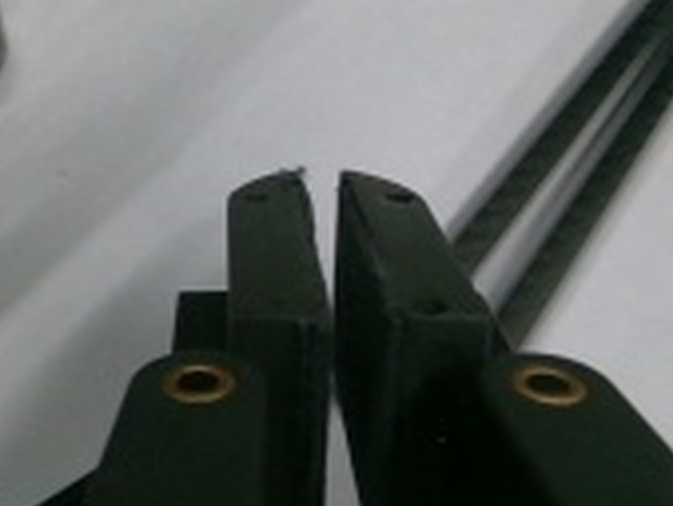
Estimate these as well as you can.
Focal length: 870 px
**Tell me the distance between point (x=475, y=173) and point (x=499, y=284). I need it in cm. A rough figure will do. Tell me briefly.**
Looks like 2 centimetres.

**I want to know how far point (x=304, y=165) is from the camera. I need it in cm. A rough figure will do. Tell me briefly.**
About 14 centimetres.

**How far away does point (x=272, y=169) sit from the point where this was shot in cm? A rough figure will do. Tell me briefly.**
Its depth is about 14 centimetres.

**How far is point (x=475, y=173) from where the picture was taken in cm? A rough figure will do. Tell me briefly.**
Around 15 centimetres.

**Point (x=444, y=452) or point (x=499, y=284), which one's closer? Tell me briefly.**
Point (x=444, y=452), by the look of it.

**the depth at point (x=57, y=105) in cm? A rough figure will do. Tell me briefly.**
Estimated at 14 centimetres.

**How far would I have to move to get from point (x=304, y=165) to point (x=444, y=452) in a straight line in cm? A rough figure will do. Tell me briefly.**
I get 7 centimetres.

